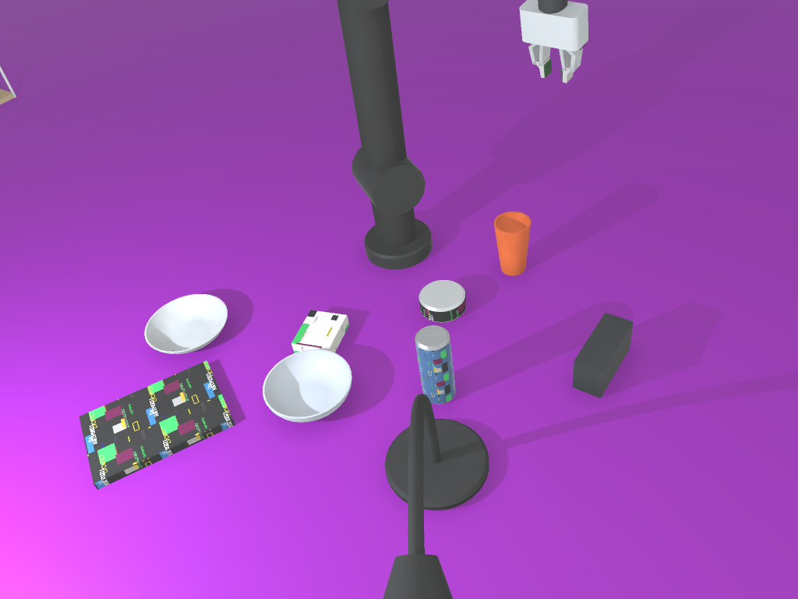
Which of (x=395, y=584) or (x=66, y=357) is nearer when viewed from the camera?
(x=395, y=584)

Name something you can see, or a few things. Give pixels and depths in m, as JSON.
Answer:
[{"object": "bowl", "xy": [307, 385], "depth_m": 1.182}, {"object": "block", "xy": [602, 355], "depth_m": 1.072}]

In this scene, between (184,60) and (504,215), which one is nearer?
(504,215)

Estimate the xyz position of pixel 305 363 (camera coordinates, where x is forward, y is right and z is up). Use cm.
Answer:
(119.7, -16.0, -11.1)

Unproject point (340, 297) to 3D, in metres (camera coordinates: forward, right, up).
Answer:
(1.345, -0.112, 0.004)

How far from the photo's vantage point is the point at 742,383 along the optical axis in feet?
3.538

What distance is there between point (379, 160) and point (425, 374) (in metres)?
0.410

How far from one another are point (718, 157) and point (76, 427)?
1.402 meters

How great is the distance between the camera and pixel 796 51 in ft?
6.050

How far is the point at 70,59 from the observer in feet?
8.107

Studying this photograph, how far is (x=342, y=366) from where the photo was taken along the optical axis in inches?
46.08

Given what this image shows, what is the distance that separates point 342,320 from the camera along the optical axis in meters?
1.258

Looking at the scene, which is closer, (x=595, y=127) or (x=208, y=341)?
(x=208, y=341)

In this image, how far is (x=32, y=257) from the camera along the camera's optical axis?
1.578 metres

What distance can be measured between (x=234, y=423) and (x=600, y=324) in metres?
0.617

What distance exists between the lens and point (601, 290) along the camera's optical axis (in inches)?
49.97

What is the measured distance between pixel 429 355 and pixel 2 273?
3.494 feet

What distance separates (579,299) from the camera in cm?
126.0
